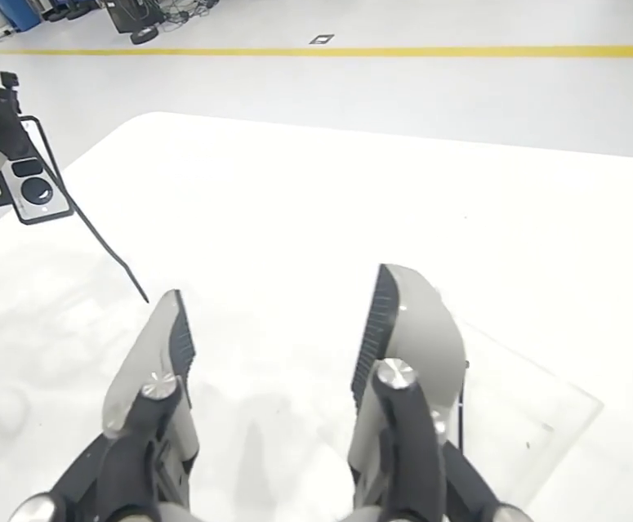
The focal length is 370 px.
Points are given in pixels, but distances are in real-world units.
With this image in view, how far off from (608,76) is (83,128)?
2671 mm

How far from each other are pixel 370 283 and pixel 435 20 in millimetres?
2483

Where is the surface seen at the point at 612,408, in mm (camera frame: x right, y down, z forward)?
(155, 80, 210)

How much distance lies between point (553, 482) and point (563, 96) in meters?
1.79

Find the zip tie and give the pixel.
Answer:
(91, 231)

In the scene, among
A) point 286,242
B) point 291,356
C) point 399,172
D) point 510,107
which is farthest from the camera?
point 510,107

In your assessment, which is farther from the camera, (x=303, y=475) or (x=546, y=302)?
(x=546, y=302)

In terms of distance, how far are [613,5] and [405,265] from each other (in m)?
2.43

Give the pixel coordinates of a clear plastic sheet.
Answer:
(535, 411)

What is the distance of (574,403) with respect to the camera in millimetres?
213

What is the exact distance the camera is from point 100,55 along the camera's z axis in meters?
3.11

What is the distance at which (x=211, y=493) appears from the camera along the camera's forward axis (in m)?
0.20

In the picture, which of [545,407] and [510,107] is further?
[510,107]

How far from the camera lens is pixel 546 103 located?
5.239ft

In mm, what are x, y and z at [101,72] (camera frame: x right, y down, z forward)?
(-1740, -1504, 2847)

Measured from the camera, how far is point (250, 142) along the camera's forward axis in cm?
45.4

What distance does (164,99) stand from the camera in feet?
7.54

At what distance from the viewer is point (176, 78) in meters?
2.49

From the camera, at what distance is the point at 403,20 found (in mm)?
2364
